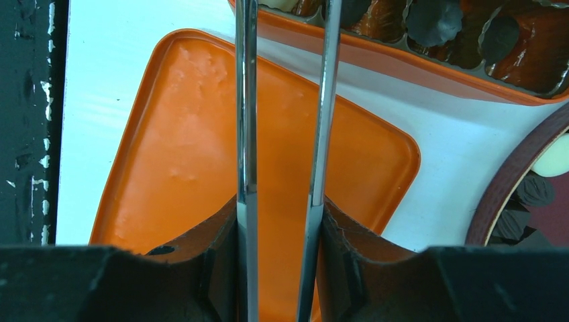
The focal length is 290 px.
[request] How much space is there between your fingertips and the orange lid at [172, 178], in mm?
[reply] 88 mm
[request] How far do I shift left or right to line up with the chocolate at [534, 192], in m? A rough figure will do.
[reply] 0.18 m right
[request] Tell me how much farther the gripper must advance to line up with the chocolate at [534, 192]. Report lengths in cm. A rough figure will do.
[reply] 3 cm
